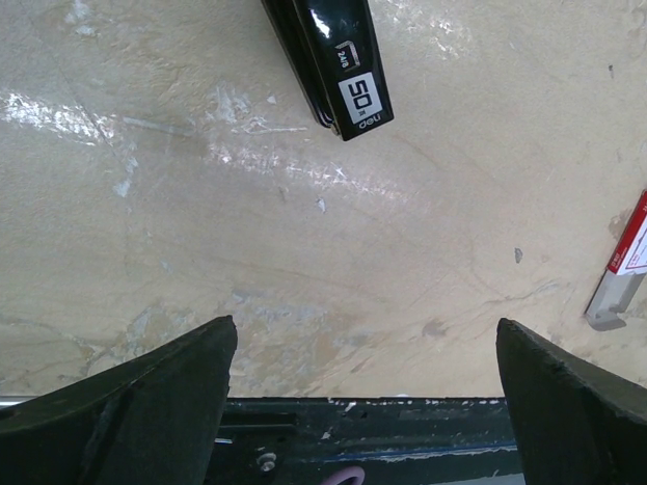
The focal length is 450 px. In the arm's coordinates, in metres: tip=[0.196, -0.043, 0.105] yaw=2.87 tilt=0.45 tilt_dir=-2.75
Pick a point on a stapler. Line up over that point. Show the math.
Stapler: pixel (328, 62)
Going straight down, the gripper lands at: (302, 201)
Offset right in the image ≈ 0.007 m
Offset up in the image ≈ 0.072 m
Image right, in the arm's axes = (cos(yaw), sin(yaw)) = (cos(2.87), sin(2.87)) = (-0.963, 0.268)
Image up, in the arm's axes = (-sin(yaw), cos(yaw)) = (-0.268, -0.963)
Move = offset right · image right + offset up · image up = 0.007 · (-0.963, 0.268) + 0.072 · (-0.268, -0.963) = (-0.026, -0.067) m
Goal = tip + move = (0.196, -0.043) + (-0.026, -0.067) = (0.170, -0.110) m
Distance to move = √((-0.026)² + (-0.067)²) = 0.072 m
Already lined up (within 0.02 m)? 0.072 ≥ 0.02, so no
